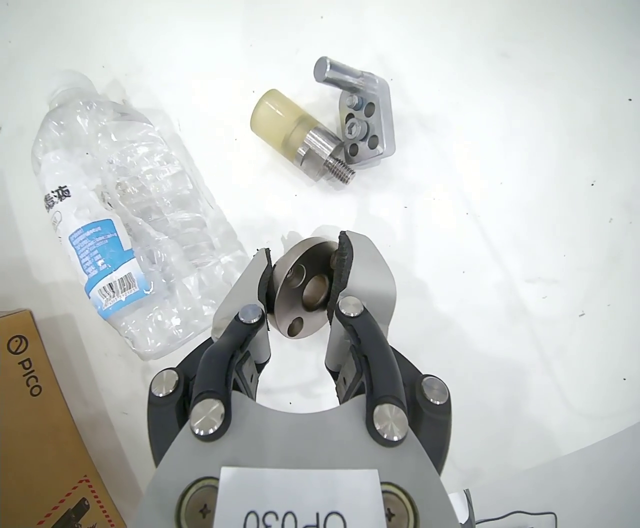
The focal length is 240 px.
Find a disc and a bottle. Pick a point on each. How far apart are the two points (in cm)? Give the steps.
Disc: pixel (287, 300), depth ≈ 10.2 cm
Bottle: pixel (125, 214), depth ≈ 12.6 cm
Difference across the image ≈ 9.6 cm
Depth difference = 12.6 − 10.2 = 2.4 cm
Distance = √(difference across the image² + depth difference²) = √(9.6² + 2.4²) = 9.9 cm
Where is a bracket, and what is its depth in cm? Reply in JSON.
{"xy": [367, 116], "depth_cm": 11.6}
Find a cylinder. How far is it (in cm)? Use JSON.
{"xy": [295, 134], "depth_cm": 12.2}
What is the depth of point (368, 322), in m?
0.074
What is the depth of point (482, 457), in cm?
15.1
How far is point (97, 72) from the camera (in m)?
0.159
